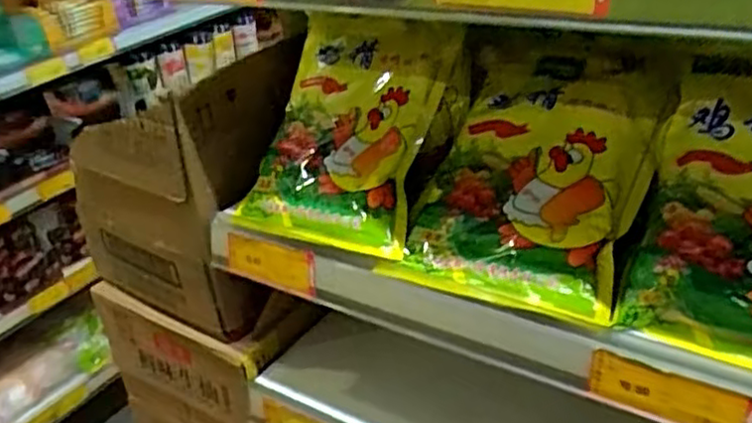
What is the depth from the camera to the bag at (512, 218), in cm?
54.3
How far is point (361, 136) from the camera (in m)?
0.59
